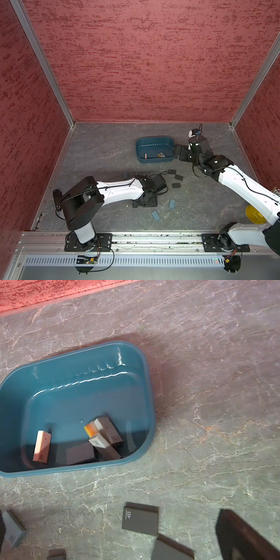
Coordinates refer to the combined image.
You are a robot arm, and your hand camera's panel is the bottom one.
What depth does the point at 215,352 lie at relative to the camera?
347 millimetres

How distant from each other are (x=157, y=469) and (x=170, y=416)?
0.239ft

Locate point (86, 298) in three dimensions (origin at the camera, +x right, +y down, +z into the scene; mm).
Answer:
(-116, -243, 436)

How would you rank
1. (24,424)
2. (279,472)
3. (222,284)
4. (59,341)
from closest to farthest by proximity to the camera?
(279,472), (24,424), (222,284), (59,341)

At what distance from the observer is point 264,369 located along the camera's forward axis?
12.82 inches

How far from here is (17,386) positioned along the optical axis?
13.38 inches

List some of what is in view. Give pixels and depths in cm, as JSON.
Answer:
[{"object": "dark teal storage box", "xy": [4, 412], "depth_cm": 32.3}]

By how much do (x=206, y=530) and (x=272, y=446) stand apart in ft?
0.41

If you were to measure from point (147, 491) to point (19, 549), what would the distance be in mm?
203

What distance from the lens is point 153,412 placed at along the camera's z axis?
0.26 m

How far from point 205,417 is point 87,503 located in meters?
0.20

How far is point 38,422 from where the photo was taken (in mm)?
360

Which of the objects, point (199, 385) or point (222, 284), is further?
point (222, 284)

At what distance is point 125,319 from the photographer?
15.72 inches

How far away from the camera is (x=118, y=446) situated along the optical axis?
1.063 feet

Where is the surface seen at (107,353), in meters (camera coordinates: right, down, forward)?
(-0.050, -0.095, 0.319)

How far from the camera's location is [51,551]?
0.30m

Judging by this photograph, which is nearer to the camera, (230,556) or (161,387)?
(230,556)
